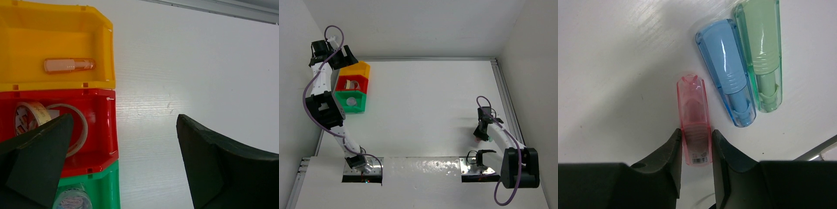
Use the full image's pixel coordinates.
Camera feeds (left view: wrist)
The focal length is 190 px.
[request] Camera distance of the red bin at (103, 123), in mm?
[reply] 325 mm
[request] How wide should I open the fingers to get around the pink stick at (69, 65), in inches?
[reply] 0.8 in
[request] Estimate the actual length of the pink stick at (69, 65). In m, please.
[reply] 0.082 m
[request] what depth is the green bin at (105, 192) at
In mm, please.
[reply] 324 mm
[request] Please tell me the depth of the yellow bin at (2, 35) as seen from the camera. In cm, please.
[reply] 28.6 cm
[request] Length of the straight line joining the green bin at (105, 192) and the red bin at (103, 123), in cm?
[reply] 11.7 cm
